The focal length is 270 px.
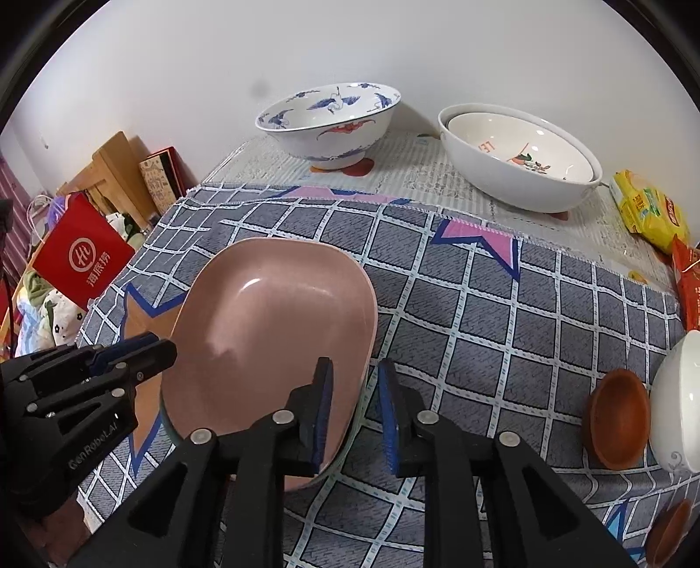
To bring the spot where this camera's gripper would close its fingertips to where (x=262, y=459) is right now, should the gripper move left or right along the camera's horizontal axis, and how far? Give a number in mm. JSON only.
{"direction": "left", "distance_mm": 25}

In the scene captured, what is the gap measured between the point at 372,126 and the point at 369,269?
16.0 cm

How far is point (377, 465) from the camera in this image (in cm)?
13.2

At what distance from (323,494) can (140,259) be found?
34.8 cm

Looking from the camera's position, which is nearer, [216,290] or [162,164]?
[216,290]

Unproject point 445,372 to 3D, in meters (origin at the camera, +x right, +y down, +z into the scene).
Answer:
(0.058, 0.049, 0.165)

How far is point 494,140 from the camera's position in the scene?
0.920 ft

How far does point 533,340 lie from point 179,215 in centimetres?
43.5

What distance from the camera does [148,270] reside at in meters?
0.25

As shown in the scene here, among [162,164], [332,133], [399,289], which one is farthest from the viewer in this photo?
[162,164]

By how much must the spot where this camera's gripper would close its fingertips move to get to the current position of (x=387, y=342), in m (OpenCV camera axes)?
(0.021, -0.007, 0.050)

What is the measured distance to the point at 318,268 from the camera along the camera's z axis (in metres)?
0.17

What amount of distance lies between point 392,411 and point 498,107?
1.285 ft

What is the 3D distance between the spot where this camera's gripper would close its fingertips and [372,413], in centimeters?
4.2

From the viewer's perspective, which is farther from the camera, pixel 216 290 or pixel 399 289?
pixel 399 289

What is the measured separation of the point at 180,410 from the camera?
0.451 feet

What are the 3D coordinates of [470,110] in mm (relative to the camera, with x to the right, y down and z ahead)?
(150, -244, 265)

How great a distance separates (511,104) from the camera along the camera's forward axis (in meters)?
0.26

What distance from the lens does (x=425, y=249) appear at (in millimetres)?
214

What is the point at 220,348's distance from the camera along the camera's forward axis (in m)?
0.16

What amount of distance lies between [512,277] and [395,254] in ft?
0.33

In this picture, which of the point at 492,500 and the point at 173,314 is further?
the point at 173,314

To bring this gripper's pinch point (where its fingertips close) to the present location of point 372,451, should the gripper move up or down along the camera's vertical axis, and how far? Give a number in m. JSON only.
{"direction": "down", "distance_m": 0.053}

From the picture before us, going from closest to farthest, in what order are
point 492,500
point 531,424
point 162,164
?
point 492,500, point 531,424, point 162,164

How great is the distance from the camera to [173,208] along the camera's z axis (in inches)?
12.39

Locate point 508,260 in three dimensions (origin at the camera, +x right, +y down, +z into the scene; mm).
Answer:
(129, -32, 201)

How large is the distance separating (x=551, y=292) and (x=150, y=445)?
362 mm
